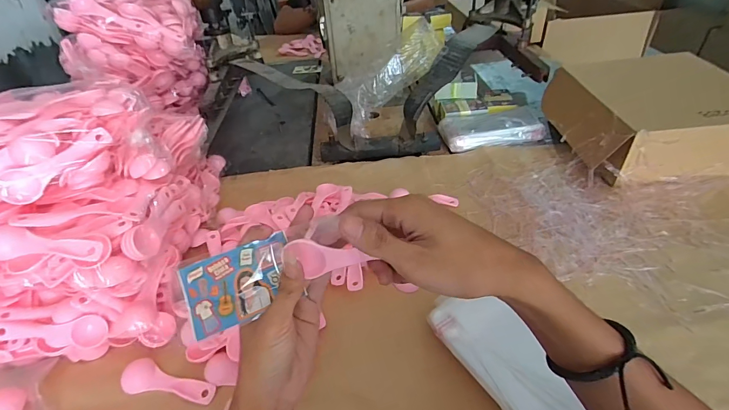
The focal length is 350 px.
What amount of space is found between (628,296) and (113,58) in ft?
2.805

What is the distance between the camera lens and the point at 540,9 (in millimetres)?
1115

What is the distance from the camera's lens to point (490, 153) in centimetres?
66.4

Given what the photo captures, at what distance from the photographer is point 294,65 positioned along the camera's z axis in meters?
1.184

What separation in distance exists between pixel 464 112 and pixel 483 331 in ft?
1.668

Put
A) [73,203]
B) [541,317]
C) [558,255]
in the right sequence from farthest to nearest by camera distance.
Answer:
1. [558,255]
2. [73,203]
3. [541,317]

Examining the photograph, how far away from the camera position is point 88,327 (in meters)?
0.408

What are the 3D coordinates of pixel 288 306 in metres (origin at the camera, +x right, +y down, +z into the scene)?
(-0.058, 0.077, 0.271)

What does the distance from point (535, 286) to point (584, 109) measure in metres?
0.507

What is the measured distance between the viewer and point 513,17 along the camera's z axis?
796mm

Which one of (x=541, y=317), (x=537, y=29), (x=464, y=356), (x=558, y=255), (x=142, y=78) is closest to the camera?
(x=541, y=317)

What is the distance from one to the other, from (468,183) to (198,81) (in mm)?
641

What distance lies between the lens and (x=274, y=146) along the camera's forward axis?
0.769 meters

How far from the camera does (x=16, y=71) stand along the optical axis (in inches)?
40.87

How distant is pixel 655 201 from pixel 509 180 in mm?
213

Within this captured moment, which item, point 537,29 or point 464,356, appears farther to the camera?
point 537,29

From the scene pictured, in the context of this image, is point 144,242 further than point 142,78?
No

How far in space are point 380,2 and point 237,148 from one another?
449 mm

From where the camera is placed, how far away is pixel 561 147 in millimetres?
681

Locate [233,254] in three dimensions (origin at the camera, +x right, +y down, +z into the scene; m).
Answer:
(-0.110, 0.041, 0.298)

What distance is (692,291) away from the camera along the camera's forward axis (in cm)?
42.6

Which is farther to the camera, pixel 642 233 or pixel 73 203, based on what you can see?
pixel 642 233

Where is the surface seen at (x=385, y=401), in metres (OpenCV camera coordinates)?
(0.021, 0.198, 0.360)
